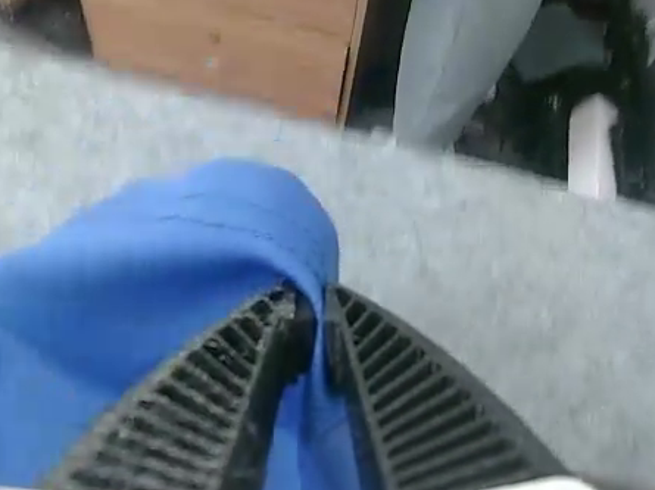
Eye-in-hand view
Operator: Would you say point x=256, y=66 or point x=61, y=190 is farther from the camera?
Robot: point x=256, y=66
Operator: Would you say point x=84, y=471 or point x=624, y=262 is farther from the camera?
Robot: point x=624, y=262
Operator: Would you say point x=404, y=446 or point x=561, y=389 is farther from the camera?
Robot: point x=561, y=389
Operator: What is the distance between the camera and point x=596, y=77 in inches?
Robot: 50.0
